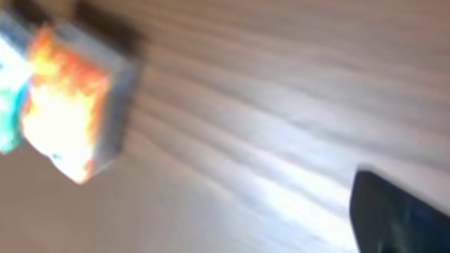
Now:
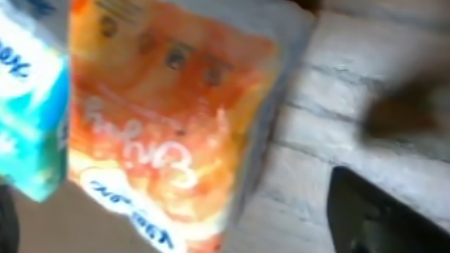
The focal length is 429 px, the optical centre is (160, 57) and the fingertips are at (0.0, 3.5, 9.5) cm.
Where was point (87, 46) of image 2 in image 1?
[38, 67]
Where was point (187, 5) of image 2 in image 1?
[82, 52]
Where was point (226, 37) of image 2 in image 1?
[96, 66]
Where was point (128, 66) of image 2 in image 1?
[55, 78]
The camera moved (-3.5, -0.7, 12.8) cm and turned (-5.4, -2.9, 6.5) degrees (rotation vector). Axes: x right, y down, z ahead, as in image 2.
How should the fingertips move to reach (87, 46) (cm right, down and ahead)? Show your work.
In image 1: (38, 67)
Lens distortion: small
Without the rotation = (38, 67) rotated by (5.4, 2.9, -6.5) degrees = (61, 39)
Shift in x = 61 − 87 = -26 px
Pixels from centre = 61 − 160 = -99 px
Depth = (focal length × move right − pixels from centre × move ahead) ÷ shift = (429 × (-3.5) − (-99) × 12.8) ÷ (-26) = (-1501.5 − (-1267.2)) ÷ (-26) = -234.3 ÷ (-26) = 9.0 cm
Right of the camera = (x − centre x) × depth ÷ focal length = (87 − 160) × 9.0 ÷ 429 = -1.5 cm
Down from the camera = (y − centre y) × depth ÷ focal length = (46 − 57) × 9.0 ÷ 429 = -0.2 cm
From the fingertips = (right, down, depth) − fingertips = (-1.5, -0.2, 9.0) − (0.0, 3.5, 9.5) = (-1.5, -3.7, -0.5) cm
Between the fingers? no
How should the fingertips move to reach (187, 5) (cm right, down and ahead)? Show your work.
In image 1: (82, 52)
Lens distortion: small
Without the rotation = (82, 52) rotated by (5.4, 2.9, -6.5) degrees = (102, 19)
Shift in x = 102 − 187 = -85 px
Pixels from centre = 102 − 160 = -58 px
Depth = (focal length × move right − pixels from centre × move ahead) ÷ shift = (429 × (-3.5) − (-58) × 12.8) ÷ (-85) = (-1501.5 − (-742.4)) ÷ (-85) = -759.1 ÷ (-85) = 8.9 cm
Right of the camera = (x − centre x) × depth ÷ focal length = (187 − 160) × 8.9 ÷ 429 = 0.6 cm
Down from the camera = (y − centre y) × depth ÷ focal length = (5 − 57) × 8.9 ÷ 429 = -1.1 cm
From the fingertips = (right, down, depth) − fingertips = (0.6, -1.1, 8.9) − (0.0, 3.5, 9.5) = (0.6, -4.6, -0.6) cm
Between the fingers? no
